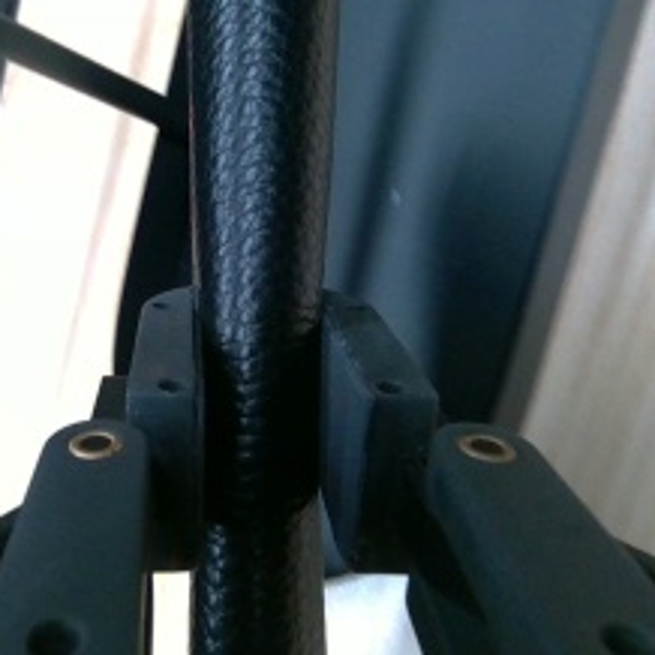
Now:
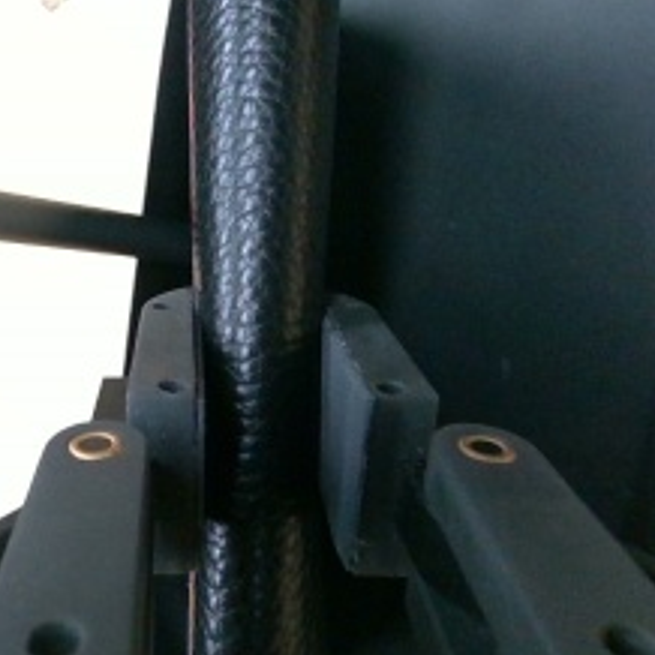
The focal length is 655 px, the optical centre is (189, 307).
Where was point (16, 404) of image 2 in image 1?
[23, 288]
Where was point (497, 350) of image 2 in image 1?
[390, 195]
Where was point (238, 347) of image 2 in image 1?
moved
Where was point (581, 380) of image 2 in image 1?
[437, 206]
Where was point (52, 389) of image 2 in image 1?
[58, 271]
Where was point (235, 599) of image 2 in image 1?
moved
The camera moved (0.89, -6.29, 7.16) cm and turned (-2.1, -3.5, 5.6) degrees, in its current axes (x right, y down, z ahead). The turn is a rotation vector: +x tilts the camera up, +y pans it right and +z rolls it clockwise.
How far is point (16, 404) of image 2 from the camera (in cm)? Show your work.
Same point in image 1: (23, 288)
Lens distortion: small
Without the rotation = (23, 288) rotated by (2.1, 3.5, -5.6) degrees = (63, 279)
Disparity in y = 279 - 404 = -125 px
Pixels from centre = 279 - 307 = -28 px
Depth = (focal length * move down - pixels from centre * move ahead) / disparity = (655 * (-6.29) - (-28) * 7.16) / (-125) = (-4119.95 - (-200.48)) / (-125) = -3919.47 / (-125) = 31.4 cm
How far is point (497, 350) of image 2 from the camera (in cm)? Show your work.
Same point in image 1: (390, 195)
Lens distortion: small
Without the rotation = (390, 195) rotated by (2.1, 3.5, -5.6) degrees = (423, 146)
Disparity in y = 146 - 350 = -204 px
Pixels from centre = 146 - 307 = -161 px
Depth = (focal length * move down - pixels from centre * move ahead) / disparity = (655 * (-6.29) - (-161) * 7.16) / (-204) = (-4119.95 - (-1152.76)) / (-204) = -2967.19 / (-204) = 14.5 cm
